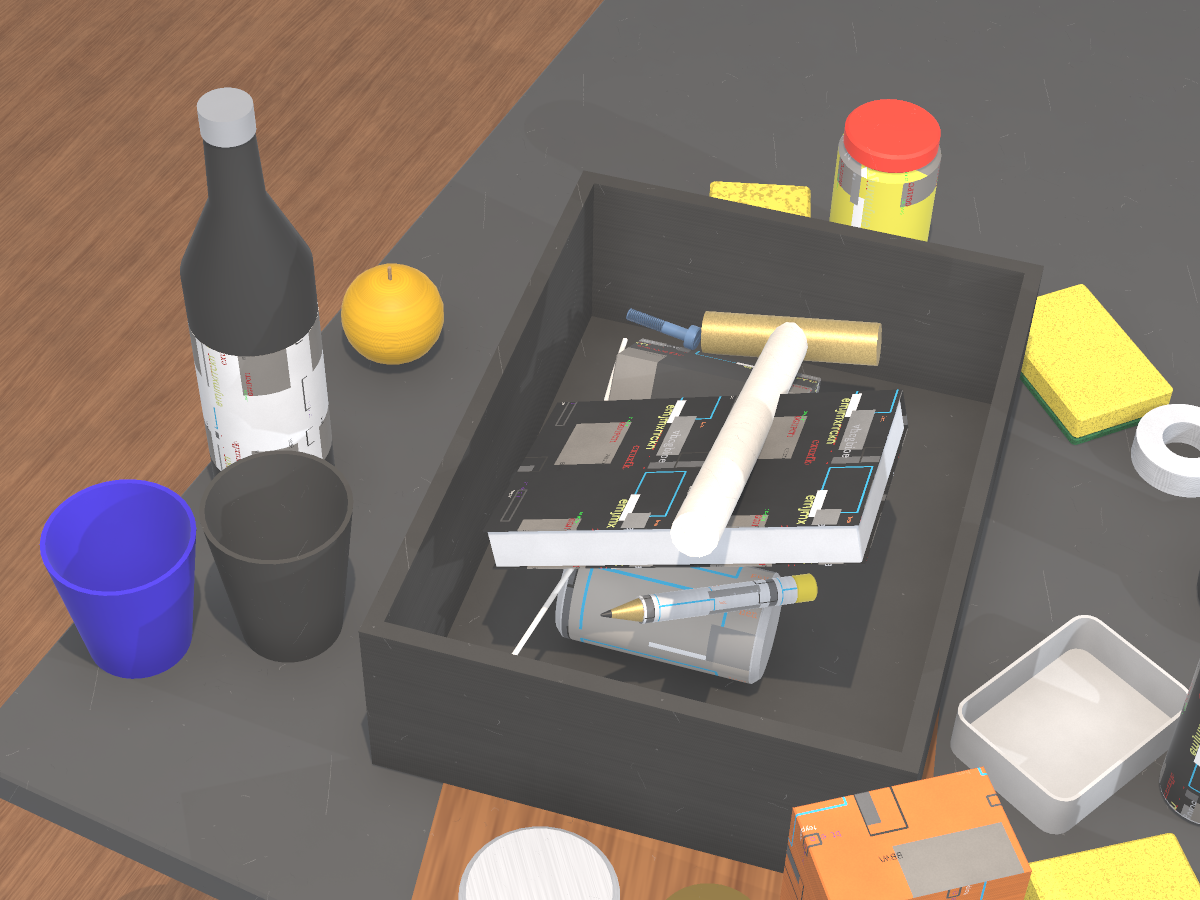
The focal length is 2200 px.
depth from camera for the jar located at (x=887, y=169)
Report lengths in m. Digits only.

1.44

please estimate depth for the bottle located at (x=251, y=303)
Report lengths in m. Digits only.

1.23

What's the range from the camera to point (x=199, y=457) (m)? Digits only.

2.43

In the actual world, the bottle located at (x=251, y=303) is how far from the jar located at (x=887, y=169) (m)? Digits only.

0.45

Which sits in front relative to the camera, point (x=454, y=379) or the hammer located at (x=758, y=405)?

hammer located at (x=758, y=405)

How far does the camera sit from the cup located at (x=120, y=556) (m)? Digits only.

1.30

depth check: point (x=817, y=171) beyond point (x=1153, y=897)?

yep

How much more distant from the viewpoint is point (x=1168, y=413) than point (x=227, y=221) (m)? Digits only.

0.21

